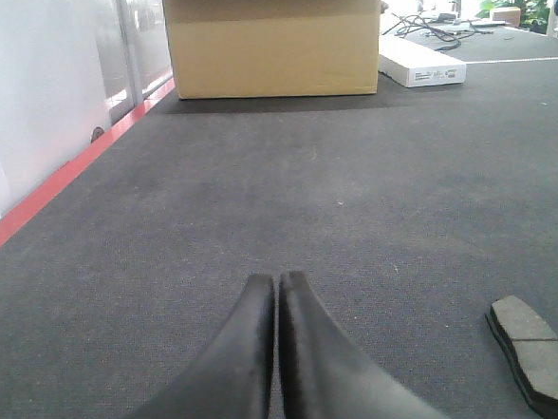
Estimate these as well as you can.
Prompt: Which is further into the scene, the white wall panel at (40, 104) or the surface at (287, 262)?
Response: The white wall panel at (40, 104) lies farther out.

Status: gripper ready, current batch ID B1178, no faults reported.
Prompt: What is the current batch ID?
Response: B1178

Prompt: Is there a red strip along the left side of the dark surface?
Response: Yes, there is.

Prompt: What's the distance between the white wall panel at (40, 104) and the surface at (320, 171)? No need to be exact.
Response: About 457mm apart.

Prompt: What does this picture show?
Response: A mostly bare dark grey surface with a cardboard-brown box and a white object at the back, a white panel with a red strip along the left, and a dark grey object at the lower right.

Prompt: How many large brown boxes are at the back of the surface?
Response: There is one large brown box.

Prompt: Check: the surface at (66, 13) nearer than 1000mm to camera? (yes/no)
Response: Yes.

